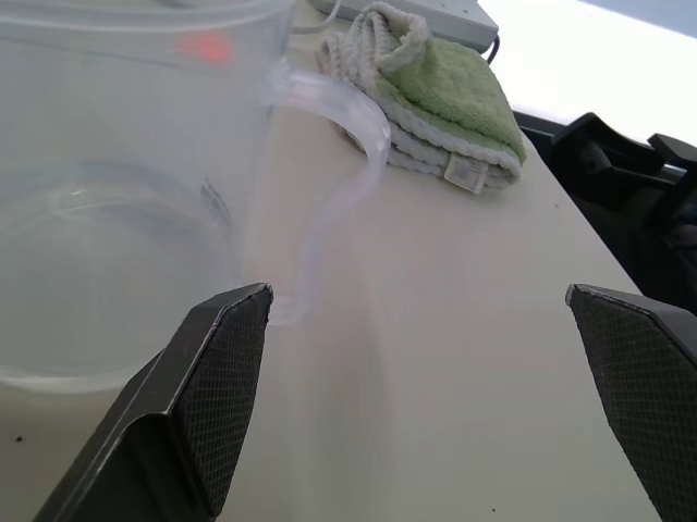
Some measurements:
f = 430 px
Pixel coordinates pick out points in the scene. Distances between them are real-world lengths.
<question>distance pixel (x=370, y=402) and pixel (x=649, y=335)</question>
<answer>9.8 cm.</answer>
<question>distance pixel (x=471, y=160) and pixel (x=574, y=290)</question>
<answer>18.7 cm.</answer>
<question>distance pixel (x=240, y=415) and pixel (x=585, y=342)</question>
<answer>7.3 cm.</answer>
<question>Is the camera more than 40 cm away from pixel (x=471, y=160)? (yes/no)</question>
<answer>No.</answer>
<question>Could you estimate how far pixel (x=574, y=290) is from the camera?</question>
<answer>9.6 cm.</answer>
<question>Could you estimate how far pixel (x=229, y=455) is from the camera?</question>
<answer>7.0 cm.</answer>
<question>Could you estimate how much farther pixel (x=370, y=402) is from the camera than pixel (x=585, y=342)?</question>
<answer>5.8 cm.</answer>
